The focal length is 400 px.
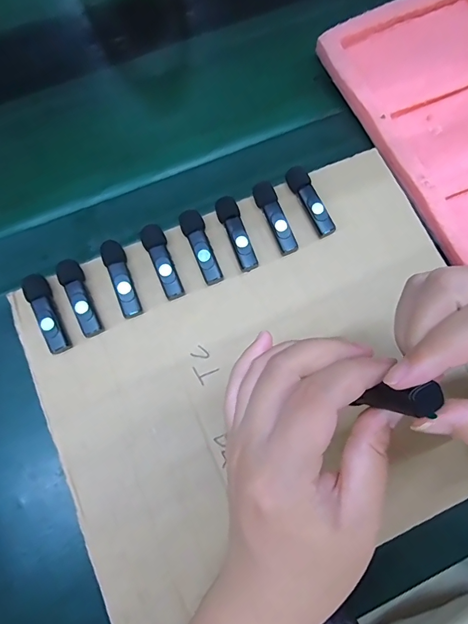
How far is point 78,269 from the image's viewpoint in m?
0.335

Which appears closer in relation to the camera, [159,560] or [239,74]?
[159,560]

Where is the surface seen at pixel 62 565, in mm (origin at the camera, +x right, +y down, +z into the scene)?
(-134, 199, 323)

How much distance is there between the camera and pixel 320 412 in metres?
0.153

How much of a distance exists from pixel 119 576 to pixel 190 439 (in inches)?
4.07

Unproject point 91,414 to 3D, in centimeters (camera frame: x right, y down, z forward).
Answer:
(-10.8, 7.9, 31.3)

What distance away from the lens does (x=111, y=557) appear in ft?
0.960

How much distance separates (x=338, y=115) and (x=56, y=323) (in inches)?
13.05

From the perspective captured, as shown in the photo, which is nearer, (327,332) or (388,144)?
(327,332)

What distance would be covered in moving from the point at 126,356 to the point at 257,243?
0.144m

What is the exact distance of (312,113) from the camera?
1.325 ft

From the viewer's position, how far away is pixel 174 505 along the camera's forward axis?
298mm

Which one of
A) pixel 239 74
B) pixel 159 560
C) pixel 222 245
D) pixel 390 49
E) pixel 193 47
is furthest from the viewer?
pixel 193 47

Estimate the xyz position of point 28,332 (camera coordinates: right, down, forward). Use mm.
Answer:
(-165, 16, 331)

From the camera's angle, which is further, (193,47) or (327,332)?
(193,47)

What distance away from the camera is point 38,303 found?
323 mm

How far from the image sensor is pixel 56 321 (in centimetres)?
32.2

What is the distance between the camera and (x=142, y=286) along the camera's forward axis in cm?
33.9

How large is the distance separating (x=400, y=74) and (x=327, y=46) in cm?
7.7

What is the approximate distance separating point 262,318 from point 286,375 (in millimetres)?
155

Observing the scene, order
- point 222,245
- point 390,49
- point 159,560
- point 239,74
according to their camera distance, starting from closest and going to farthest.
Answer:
point 159,560, point 222,245, point 390,49, point 239,74

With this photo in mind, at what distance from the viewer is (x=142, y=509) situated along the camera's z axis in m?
0.297

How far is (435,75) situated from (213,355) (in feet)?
1.166
